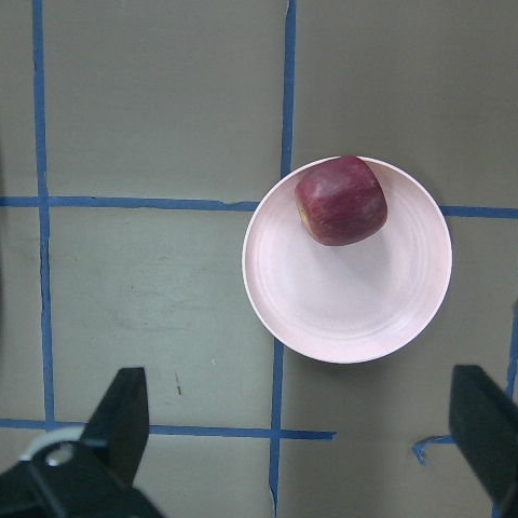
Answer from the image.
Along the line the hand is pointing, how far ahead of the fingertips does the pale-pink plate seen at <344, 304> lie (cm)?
33.7cm

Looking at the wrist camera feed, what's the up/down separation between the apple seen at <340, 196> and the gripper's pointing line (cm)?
3.4cm up

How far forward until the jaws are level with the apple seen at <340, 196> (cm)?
27.2cm

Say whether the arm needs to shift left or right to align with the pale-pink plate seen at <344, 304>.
right

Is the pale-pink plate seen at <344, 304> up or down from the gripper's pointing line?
down

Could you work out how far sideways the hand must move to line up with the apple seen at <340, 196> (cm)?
4.8cm to the right

